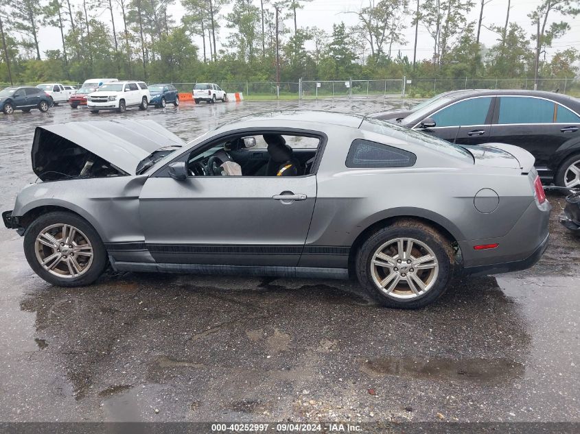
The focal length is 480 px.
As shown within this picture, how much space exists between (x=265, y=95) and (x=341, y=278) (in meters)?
48.9

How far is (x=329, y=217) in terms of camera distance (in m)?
3.82

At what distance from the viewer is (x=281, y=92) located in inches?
2015

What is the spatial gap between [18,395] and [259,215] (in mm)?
2054

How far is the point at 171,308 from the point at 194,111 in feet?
89.9

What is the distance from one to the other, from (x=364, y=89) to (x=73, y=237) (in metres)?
47.5

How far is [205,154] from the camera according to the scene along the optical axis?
4.56 metres

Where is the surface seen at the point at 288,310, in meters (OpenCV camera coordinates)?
(-0.01, 0.78, 3.95)

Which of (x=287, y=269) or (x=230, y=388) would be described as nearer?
(x=230, y=388)

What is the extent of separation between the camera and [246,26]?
68375 millimetres

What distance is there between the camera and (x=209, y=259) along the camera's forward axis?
13.5 feet

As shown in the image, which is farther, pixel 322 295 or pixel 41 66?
pixel 41 66

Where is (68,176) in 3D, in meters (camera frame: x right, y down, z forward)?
(-2.10, -0.38, 4.51)

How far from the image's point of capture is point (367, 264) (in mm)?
3840

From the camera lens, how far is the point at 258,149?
5.35m

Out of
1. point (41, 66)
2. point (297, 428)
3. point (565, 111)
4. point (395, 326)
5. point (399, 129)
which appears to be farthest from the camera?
point (41, 66)

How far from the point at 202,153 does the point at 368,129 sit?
149cm

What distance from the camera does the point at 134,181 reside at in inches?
164

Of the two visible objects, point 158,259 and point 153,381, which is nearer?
point 153,381

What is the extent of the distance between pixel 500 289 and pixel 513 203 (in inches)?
39.8

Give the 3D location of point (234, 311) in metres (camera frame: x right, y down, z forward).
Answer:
(-0.46, 0.78, 3.93)

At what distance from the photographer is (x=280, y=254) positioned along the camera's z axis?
398 cm

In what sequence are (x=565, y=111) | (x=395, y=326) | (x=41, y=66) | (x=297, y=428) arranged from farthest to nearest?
(x=41, y=66) → (x=565, y=111) → (x=395, y=326) → (x=297, y=428)
